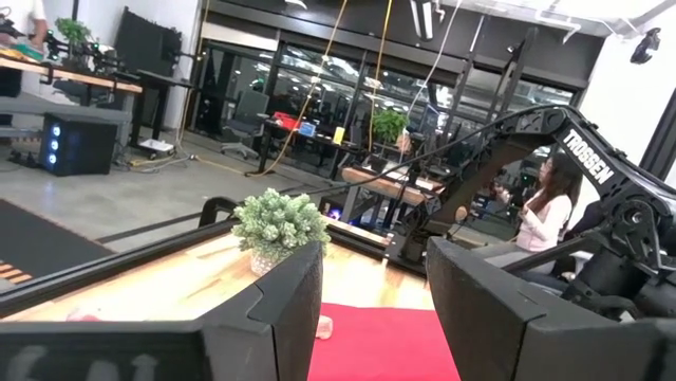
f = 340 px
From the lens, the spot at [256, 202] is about 0.53 meters away.
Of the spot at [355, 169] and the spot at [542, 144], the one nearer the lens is the spot at [542, 144].
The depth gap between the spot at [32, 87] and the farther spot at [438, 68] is 1.38 meters.
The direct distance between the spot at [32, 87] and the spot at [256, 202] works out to 3.59 meters.
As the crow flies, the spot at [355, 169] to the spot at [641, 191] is 1.90 meters.
